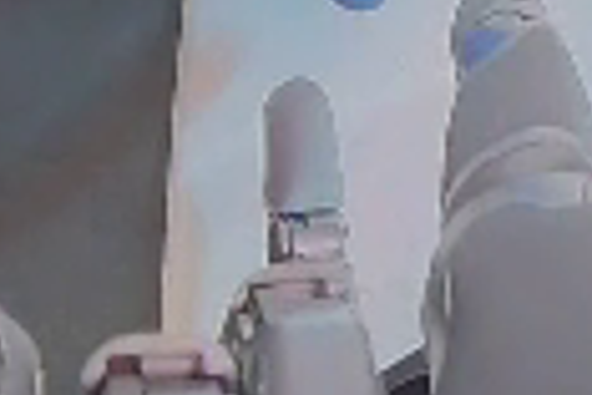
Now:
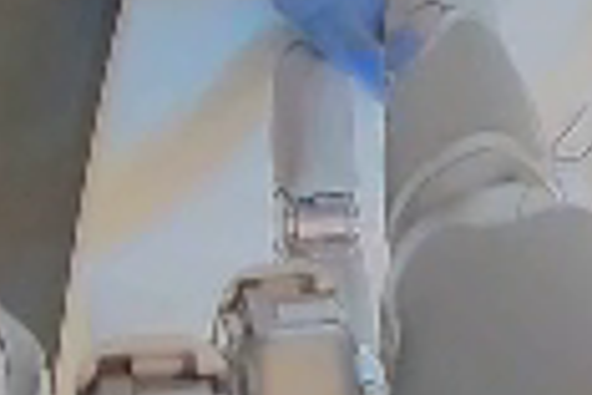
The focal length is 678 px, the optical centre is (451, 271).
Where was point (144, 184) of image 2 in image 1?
[228, 93]
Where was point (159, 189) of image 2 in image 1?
[243, 94]
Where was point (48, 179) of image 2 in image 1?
[139, 111]
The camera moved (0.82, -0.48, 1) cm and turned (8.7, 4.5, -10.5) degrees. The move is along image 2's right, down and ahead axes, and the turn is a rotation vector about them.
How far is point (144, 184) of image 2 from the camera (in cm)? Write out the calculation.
In image 1: (228, 93)
Lens distortion: too large to triangulate
Depth by eye: about 12.9 cm
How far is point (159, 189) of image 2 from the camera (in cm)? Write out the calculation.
In image 1: (243, 94)
Lens distortion: too large to triangulate
Depth by eye: about 13.3 cm
